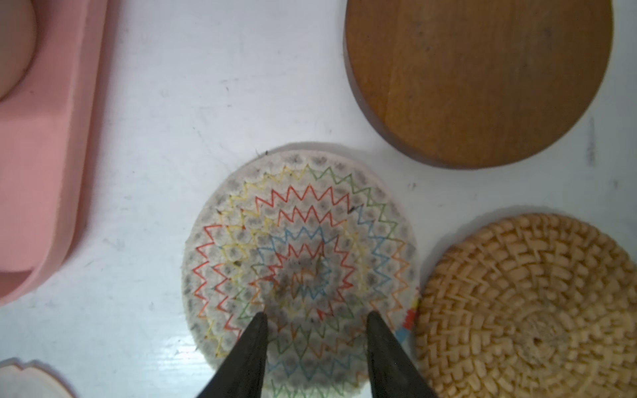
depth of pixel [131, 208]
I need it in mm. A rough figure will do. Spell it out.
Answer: One hundred two millimetres
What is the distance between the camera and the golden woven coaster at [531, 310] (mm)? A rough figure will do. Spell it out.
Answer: Ninety-seven millimetres
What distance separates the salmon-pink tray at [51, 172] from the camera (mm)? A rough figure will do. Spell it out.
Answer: Ninety-eight millimetres
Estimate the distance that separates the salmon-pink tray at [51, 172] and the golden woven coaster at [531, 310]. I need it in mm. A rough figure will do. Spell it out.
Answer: Two hundred eighteen millimetres
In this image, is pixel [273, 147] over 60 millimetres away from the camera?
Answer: Yes
